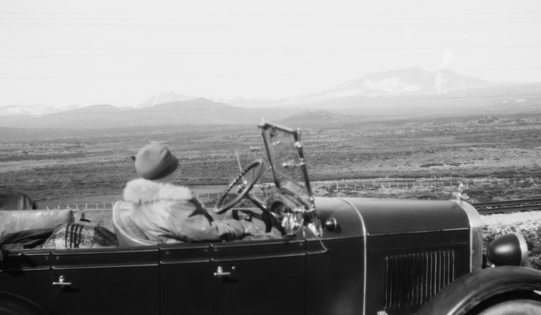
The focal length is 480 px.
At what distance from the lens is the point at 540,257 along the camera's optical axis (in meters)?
6.02

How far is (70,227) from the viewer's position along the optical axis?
303cm

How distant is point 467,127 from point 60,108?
3435 centimetres

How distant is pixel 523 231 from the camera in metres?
7.30

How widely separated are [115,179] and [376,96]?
46448 mm

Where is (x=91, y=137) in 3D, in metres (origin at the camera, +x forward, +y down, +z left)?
(35.25, -1.44, 12.95)

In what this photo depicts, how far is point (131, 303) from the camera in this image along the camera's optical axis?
2.71m

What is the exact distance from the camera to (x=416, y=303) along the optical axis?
319cm

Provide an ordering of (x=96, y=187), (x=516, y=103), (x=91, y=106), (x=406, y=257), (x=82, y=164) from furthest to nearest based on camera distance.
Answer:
(x=516, y=103), (x=91, y=106), (x=82, y=164), (x=96, y=187), (x=406, y=257)

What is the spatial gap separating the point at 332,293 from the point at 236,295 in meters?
0.61

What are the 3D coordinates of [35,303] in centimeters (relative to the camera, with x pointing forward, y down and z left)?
(264, 78, 126)

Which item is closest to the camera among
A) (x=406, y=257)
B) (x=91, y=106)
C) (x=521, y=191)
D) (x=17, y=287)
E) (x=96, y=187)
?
(x=17, y=287)

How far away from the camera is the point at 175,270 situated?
271 cm

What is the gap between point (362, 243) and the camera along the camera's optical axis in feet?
9.92

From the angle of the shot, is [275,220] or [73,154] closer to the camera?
[275,220]

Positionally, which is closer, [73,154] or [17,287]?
[17,287]

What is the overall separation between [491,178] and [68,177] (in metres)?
17.1

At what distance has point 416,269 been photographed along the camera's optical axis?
3195 millimetres

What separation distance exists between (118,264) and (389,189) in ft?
44.3

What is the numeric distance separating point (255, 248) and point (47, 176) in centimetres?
2134

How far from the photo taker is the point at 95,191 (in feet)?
57.8

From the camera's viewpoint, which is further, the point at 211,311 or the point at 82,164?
the point at 82,164

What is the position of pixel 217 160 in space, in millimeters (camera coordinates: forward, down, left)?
(24018, 165, 2618)
